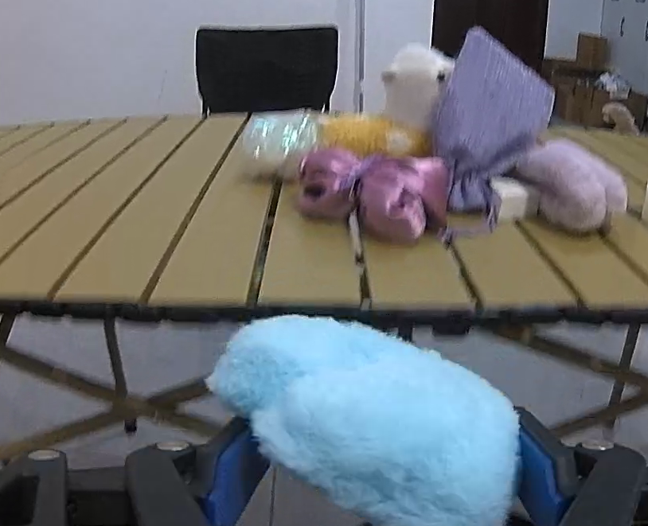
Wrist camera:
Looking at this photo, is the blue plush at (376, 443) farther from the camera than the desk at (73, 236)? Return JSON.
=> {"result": false}
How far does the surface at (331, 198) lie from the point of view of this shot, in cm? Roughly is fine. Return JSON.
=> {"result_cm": 40}
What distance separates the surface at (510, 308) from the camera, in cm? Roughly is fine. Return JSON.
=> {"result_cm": 30}
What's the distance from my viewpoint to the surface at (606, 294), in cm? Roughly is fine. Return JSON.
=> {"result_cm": 32}
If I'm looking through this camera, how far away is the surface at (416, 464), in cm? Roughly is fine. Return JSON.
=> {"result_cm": 11}
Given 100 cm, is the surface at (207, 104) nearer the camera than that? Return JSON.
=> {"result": false}
